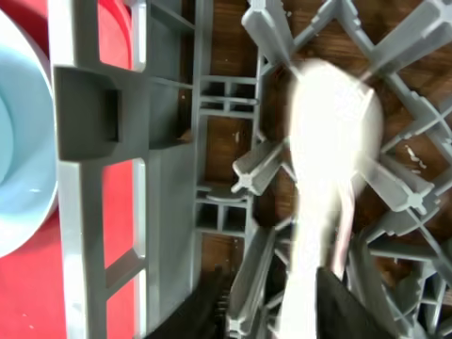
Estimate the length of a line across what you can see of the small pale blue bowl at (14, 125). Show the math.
Actual size ≈ 14.1 cm
Edges: (15, 24), (15, 250)
Size in pixels = 250 − 24 = 226 px
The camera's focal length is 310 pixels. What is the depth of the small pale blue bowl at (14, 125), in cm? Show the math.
Depth = focal length × actual size ÷ size in pixels = 310 × 14.1 ÷ 226 = 19.3 cm
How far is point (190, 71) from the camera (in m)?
0.177
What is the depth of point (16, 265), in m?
0.228
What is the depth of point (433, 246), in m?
0.175
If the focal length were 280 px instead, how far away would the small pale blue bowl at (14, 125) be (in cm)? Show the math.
Depth = focal length × actual size ÷ size in pixels = 280 × 14.1 ÷ 226 = 17.5 cm
